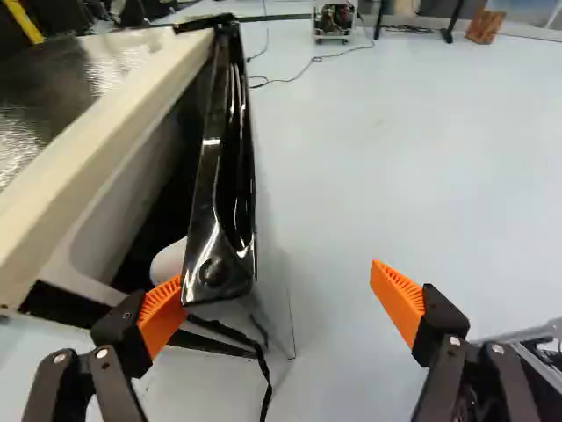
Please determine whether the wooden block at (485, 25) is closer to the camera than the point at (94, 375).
no
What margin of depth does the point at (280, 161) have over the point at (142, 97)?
114.5 centimeters
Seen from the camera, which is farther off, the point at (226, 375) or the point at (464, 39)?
the point at (464, 39)
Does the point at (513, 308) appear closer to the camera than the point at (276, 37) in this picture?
yes
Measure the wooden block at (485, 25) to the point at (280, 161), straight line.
317.3 centimeters
